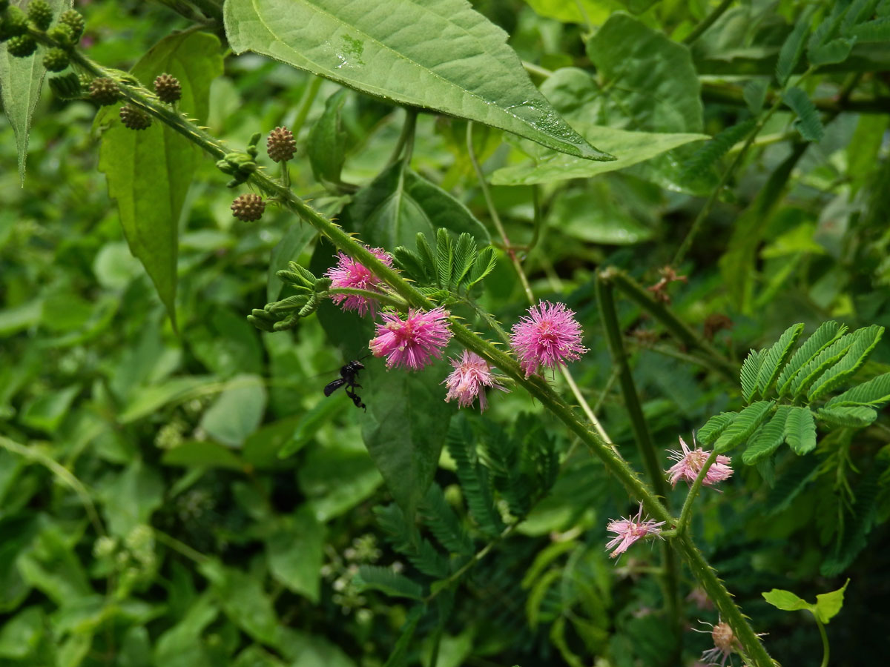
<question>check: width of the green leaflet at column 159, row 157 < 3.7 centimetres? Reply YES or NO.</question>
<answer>YES</answer>
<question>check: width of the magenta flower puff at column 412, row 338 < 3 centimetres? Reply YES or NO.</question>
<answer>YES</answer>
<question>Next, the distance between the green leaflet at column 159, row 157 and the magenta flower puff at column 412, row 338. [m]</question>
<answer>0.118</answer>
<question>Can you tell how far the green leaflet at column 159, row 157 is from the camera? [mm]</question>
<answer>330</answer>
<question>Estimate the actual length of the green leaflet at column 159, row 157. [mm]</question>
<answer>79</answer>
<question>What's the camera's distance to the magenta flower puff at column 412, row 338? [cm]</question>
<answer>25.2</answer>
